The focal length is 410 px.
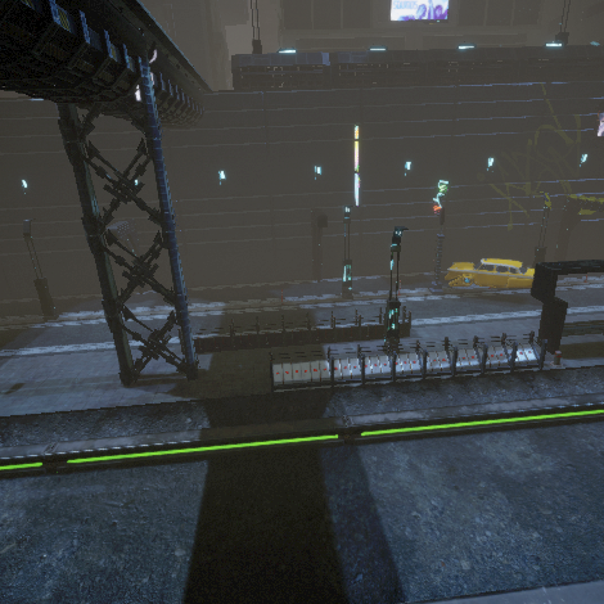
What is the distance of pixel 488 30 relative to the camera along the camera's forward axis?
38720 mm

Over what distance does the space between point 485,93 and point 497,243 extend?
997 centimetres

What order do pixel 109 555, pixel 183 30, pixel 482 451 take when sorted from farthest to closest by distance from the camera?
pixel 183 30 → pixel 482 451 → pixel 109 555

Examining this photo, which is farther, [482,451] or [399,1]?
[399,1]

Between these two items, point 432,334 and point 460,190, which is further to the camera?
point 460,190

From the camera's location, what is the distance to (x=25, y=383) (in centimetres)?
1715

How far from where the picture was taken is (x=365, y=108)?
26.1 m

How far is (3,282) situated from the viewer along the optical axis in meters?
28.0

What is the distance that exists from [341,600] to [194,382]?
9.80 metres

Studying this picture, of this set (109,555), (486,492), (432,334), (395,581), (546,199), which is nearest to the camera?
(395,581)

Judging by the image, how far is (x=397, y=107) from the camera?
26.2m

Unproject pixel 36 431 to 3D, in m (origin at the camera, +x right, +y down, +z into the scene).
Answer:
(-9.62, 4.73, 14.88)

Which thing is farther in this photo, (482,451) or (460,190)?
(460,190)

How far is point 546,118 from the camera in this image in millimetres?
27131

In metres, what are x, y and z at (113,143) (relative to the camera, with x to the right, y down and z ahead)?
(-11.39, -9.56, 25.57)

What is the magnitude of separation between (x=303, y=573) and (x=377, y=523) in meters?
2.44

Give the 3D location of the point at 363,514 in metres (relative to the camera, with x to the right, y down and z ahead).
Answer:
(1.74, 6.03, 11.34)

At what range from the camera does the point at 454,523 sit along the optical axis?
35.7ft

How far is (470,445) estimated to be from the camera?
13.8 m

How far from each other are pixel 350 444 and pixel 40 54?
520 inches

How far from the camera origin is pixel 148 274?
15.1 metres

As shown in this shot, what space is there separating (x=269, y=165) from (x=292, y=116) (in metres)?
3.23

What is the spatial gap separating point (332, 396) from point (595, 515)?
28.3 feet
